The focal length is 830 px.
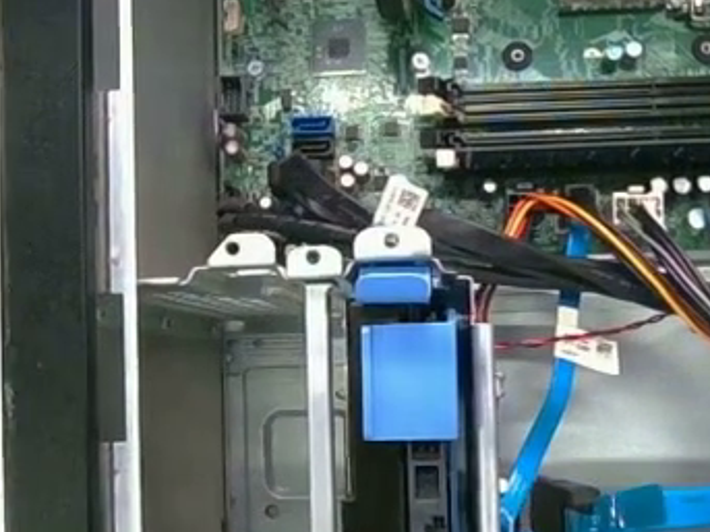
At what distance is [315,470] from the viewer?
0.606 feet

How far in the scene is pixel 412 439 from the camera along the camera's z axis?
7.12 inches

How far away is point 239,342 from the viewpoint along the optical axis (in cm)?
34.1

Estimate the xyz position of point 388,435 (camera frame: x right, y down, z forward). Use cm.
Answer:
(0.8, 3.8, 18.1)

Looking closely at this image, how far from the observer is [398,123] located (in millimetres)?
331

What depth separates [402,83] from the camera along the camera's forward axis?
1.100 feet

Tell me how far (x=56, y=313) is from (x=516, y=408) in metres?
0.209

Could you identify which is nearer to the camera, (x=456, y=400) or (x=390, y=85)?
(x=456, y=400)

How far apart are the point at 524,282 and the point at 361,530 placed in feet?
0.369

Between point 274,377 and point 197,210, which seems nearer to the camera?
point 197,210

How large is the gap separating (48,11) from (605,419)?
0.251m

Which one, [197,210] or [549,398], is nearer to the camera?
[549,398]

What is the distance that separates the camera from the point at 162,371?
26.0 centimetres

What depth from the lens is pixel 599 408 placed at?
33.0 centimetres

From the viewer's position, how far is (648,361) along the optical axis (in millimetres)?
330

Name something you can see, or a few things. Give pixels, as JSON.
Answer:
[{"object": "blue flat disk wire", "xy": [636, 508]}]

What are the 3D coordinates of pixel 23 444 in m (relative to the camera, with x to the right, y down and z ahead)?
(-0.069, 0.037, 0.173)
